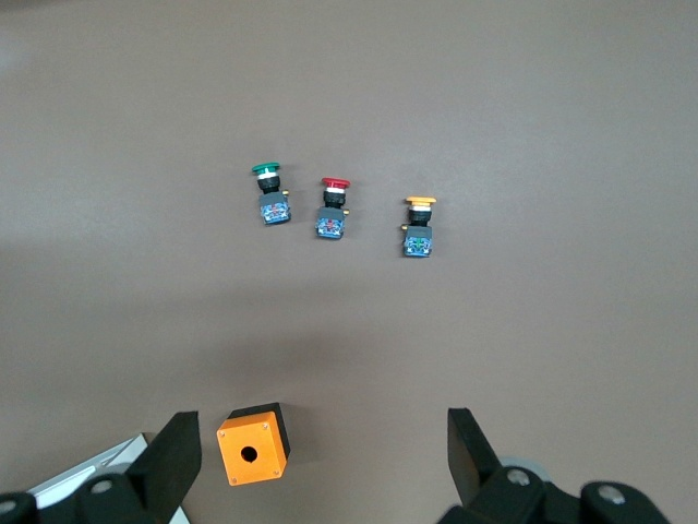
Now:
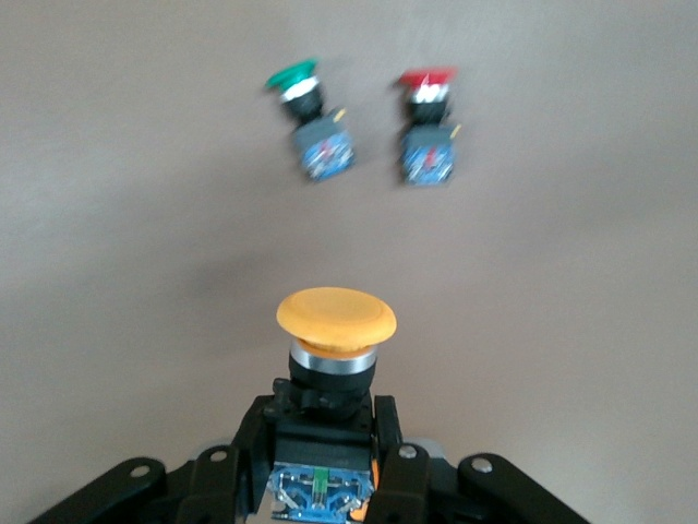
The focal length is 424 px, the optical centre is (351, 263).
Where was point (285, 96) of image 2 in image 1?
[258, 177]
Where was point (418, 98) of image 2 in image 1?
[327, 191]
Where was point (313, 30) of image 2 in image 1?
[283, 149]
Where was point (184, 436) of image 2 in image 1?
[154, 372]
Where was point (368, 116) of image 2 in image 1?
[304, 196]
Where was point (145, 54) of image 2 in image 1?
[196, 145]
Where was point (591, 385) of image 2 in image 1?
[427, 400]
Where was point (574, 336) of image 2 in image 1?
[415, 359]
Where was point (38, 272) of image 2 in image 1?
[104, 246]
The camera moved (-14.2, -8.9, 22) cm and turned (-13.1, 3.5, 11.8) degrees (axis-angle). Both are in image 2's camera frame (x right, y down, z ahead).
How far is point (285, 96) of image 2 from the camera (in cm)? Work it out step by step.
Match in image 1: (258, 177)
Lens distortion: small
Corrected for the turn = (258, 177) rotated by (13.1, -3.5, -11.8) degrees = (195, 94)
Disparity in x = 195 - 285 = -90 px
Pixels from centre = 195 - 351 = -156 px
Depth = (focal length · move right - pixels from centre · move ahead) / disparity = (424 · (-14.2) - (-156) · 22) / (-90) = (-6020.8 - (-3432)) / (-90) = -2588.8 / (-90) = 28.8 cm
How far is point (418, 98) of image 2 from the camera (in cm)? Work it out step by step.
Match in image 1: (327, 191)
Lens distortion: small
Corrected for the turn = (327, 191) rotated by (13.1, -3.5, -11.8) degrees = (273, 95)
Disparity in x = 273 - 418 = -145 px
Pixels from centre = 273 - 351 = -78 px
Depth = (focal length · move right - pixels from centre · move ahead) / disparity = (424 · (-14.2) - (-78) · 22) / (-145) = (-6020.8 - (-1716)) / (-145) = -4304.8 / (-145) = 29.7 cm
